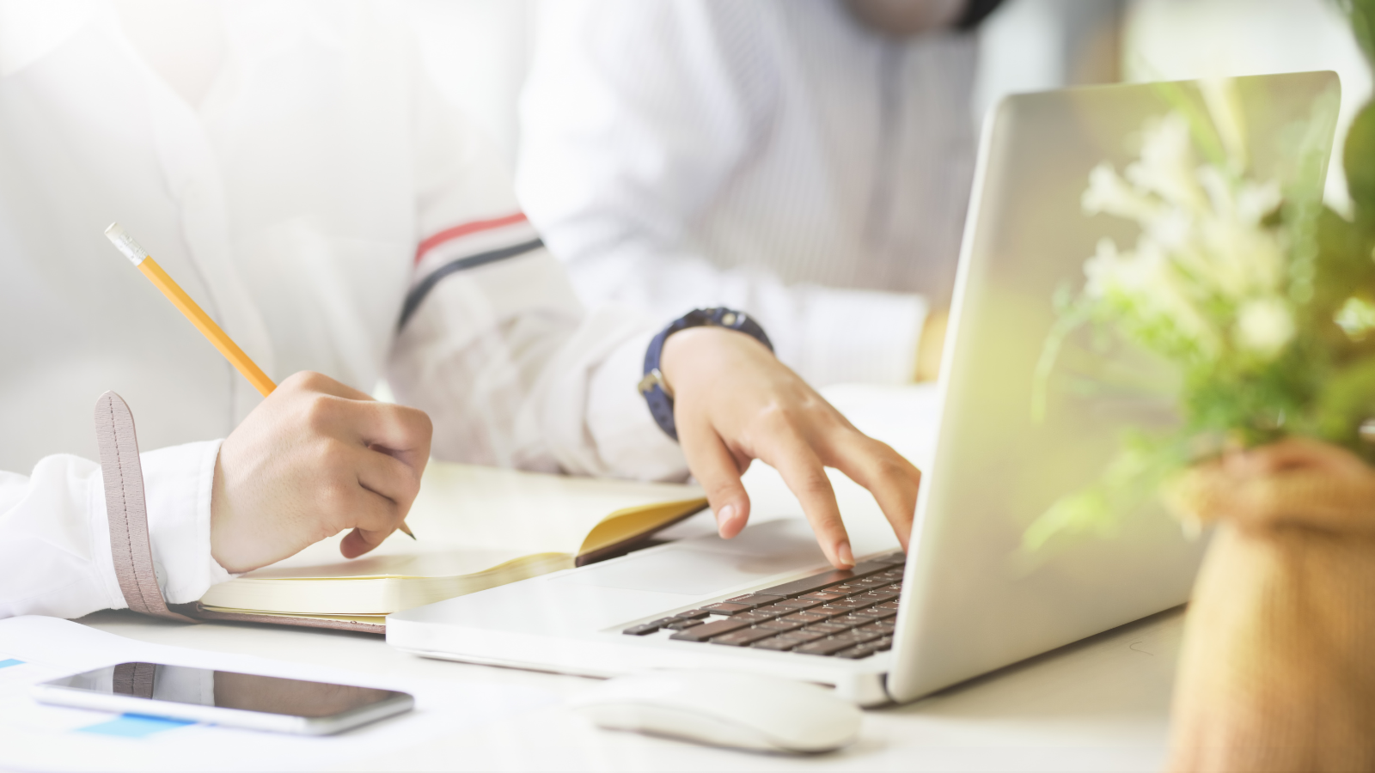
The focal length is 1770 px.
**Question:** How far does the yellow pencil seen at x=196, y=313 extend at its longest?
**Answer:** ~202 mm

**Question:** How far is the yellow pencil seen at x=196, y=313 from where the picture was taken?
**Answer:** ~818 mm

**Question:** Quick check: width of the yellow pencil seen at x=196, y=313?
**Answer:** ~6 mm

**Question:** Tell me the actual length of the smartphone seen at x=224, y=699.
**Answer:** ~136 mm

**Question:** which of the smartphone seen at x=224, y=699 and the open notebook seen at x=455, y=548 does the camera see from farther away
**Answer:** the open notebook

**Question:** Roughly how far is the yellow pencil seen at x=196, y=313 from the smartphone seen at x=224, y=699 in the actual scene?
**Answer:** ~239 mm

